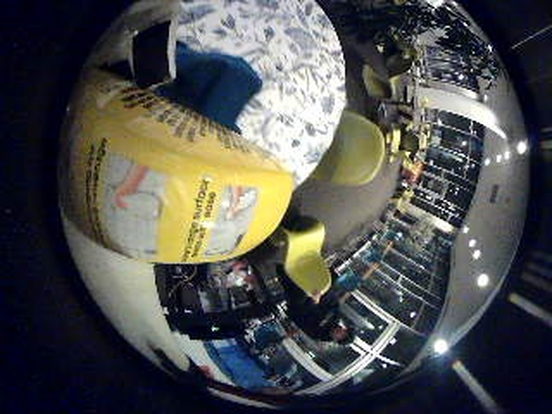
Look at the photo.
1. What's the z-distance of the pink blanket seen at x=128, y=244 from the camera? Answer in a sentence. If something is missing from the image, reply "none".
none
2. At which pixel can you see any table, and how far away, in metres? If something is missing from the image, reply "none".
x=285, y=78, 0.32 metres
